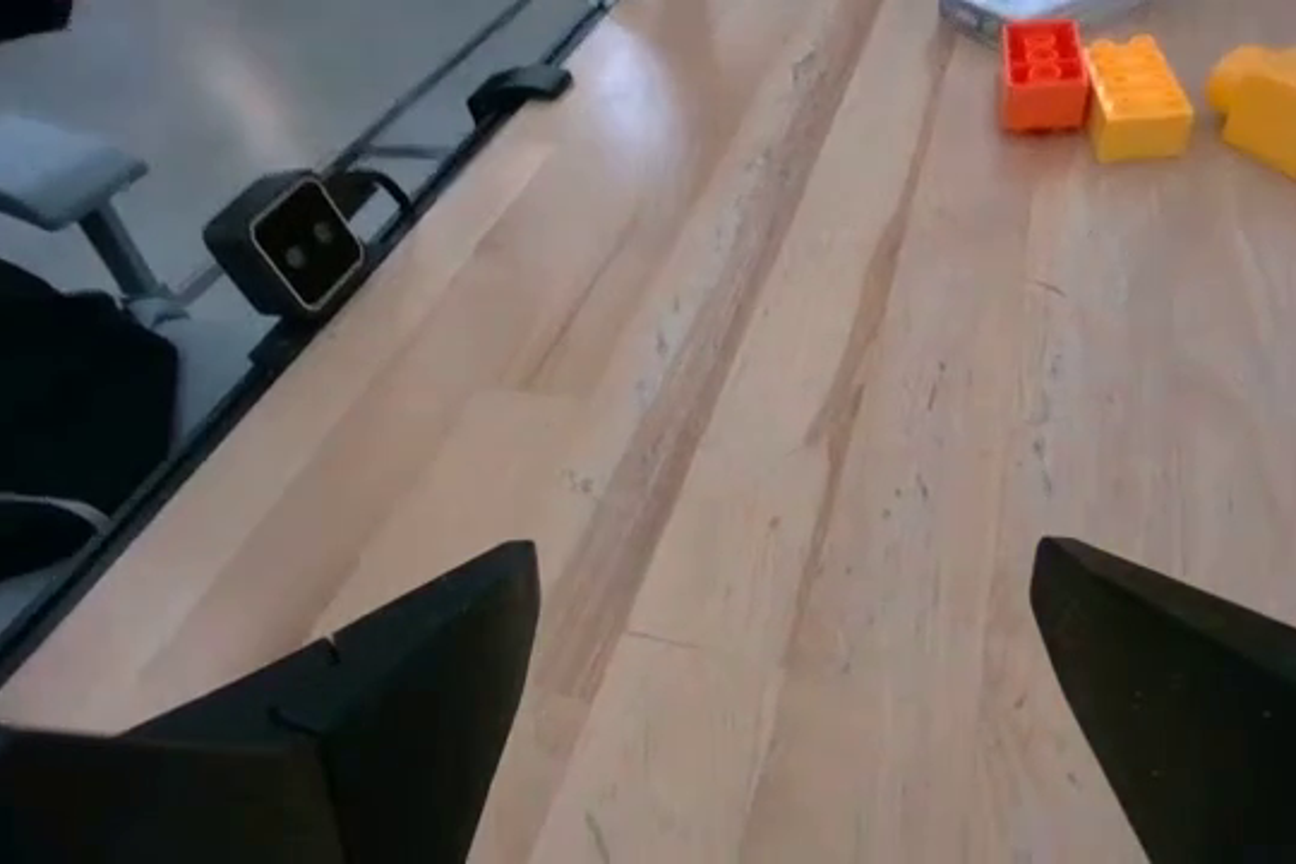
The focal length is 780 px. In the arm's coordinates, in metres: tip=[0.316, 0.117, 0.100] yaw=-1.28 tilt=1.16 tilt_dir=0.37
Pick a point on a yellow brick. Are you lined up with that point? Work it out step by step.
Yellow brick: pixel (1141, 111)
Going straight down, the gripper lands at: (834, 817)
Offset right in the image: about 0.151 m
Offset up in the image: about 0.243 m
Image right, in the arm's axes = (cos(yaw), sin(yaw)) = (cos(-1.28), sin(-1.28)) = (0.287, -0.958)
Image up, in the arm's axes = (-sin(yaw), cos(yaw)) = (0.958, 0.287)
Move = offset right * image right + offset up * image up = 0.151 * (0.287, -0.958) + 0.243 * (0.958, 0.287) = (0.276, -0.075) m
Goal = tip + move = (0.316, 0.117) + (0.276, -0.075) = (0.592, 0.042) m
Distance to move = sqrt(0.276^2 + (-0.075)^2) = 0.286 m
Lined up (within 0.02 m)? 0.286 >= 0.02, so no
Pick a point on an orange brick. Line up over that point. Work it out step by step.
Orange brick: pixel (1045, 80)
Going straight down, the gripper lands at: (834, 817)
Offset right in the image: about 0.122 m
Offset up in the image: about 0.271 m
Image right, in the arm's axes = (cos(yaw), sin(yaw)) = (cos(-1.28), sin(-1.28)) = (0.287, -0.958)
Image up, in the arm's axes = (-sin(yaw), cos(yaw)) = (0.958, 0.287)
Move = offset right * image right + offset up * image up = 0.122 * (0.287, -0.958) + 0.271 * (0.958, 0.287) = (0.295, -0.039) m
Goal = tip + move = (0.316, 0.117) + (0.295, -0.039) = (0.611, 0.078) m
Distance to move = sqrt(0.295^2 + (-0.039)^2) = 0.298 m
Lined up before moving (within 0.02 m)? 0.298 >= 0.02, so no
